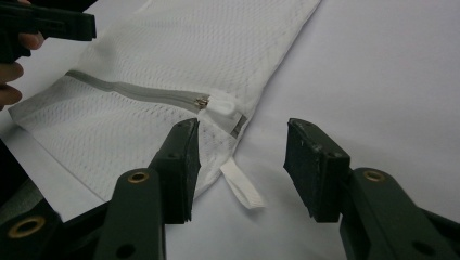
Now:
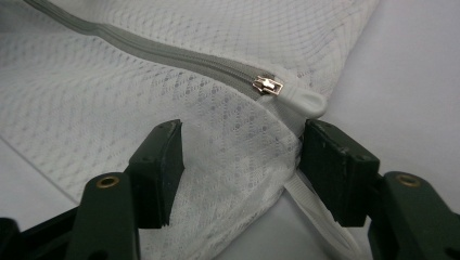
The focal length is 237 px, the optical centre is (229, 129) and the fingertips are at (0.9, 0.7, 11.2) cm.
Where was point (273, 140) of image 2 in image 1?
[210, 138]
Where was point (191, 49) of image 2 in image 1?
[165, 88]
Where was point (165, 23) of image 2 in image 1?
[152, 73]
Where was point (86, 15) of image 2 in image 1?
[108, 78]
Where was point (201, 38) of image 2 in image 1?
[172, 79]
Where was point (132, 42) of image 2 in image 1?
[133, 91]
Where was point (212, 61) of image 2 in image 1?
[173, 94]
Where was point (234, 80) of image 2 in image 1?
[185, 104]
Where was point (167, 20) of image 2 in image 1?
[154, 71]
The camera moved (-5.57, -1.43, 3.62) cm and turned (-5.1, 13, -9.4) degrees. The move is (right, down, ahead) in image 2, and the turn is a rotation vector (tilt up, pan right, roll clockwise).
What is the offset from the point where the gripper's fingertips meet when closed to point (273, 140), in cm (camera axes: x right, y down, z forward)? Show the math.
Same point in image 1: (210, 138)
Lens distortion: small
With the camera's turn undone = (210, 138) rotated by (5.1, -13, 9.4) degrees = (155, 109)
Parallax in x = 155 − 273 = -118 px
Pixels from centre = 155 − 229 = -74 px
Depth = (focal length × move right − pixels from centre × move ahead) / parallax = (237 × (-5.57) − (-74) × 3.62) / (-118) = (-1320.09 − (-267.88)) / (-118) = -1052.21 / (-118) = 8.9 cm
Right of the camera = (x − centre x) × depth / focal length = (273 − 229) × 8.9 / 237 = 1.7 cm
Down from the camera = (y − centre y) × depth / focal length = (140 − 129) × 8.9 / 237 = 0.4 cm
Offset = (right, down, depth) − fingertips = (1.7, 0.4, 8.9) − (0.9, 0.7, 11.2) = (0.8, -0.3, -2.3) cm
If I closed now, would that point be between the fingertips? yes
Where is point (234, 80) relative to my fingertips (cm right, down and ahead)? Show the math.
Same point in image 1: (185, 104)
Lens distortion: small
With the camera's turn undone = (185, 104) rotated by (5.1, -13, 9.4) degrees = (132, 68)
Parallax in x = 132 − 234 = -102 px
Pixels from centre = 132 − 229 = -97 px
Depth = (focal length × move right − pixels from centre × move ahead) / parallax = (237 × (-5.57) − (-97) × 3.62) / (-102) = (-1320.09 − (-351.14)) / (-102) = -968.95 / (-102) = 9.5 cm
Right of the camera = (x − centre x) × depth / focal length = (234 − 229) × 9.5 / 237 = 0.2 cm
Down from the camera = (y − centre y) × depth / focal length = (80 − 129) × 9.5 / 237 = -2.0 cm
Offset = (right, down, depth) − fingertips = (0.2, -2.0, 9.5) − (0.9, 0.7, 11.2) = (-0.7, -2.7, -1.7) cm
If I closed now, would that point be between the fingertips? no
